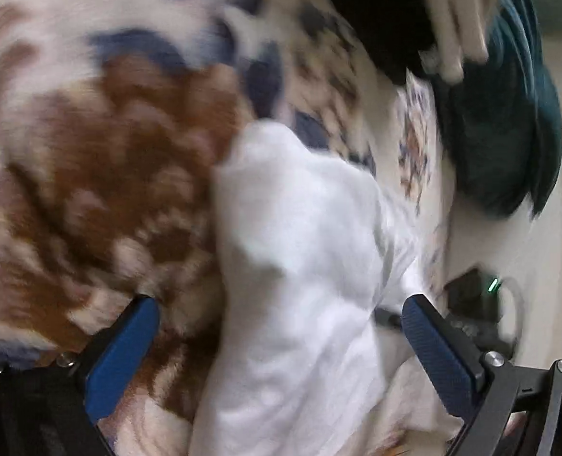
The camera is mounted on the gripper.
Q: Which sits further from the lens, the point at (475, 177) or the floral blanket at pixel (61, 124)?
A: point at (475, 177)
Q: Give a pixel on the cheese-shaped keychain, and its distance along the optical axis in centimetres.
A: No cheese-shaped keychain visible
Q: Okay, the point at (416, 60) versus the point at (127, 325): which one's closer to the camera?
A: point at (127, 325)
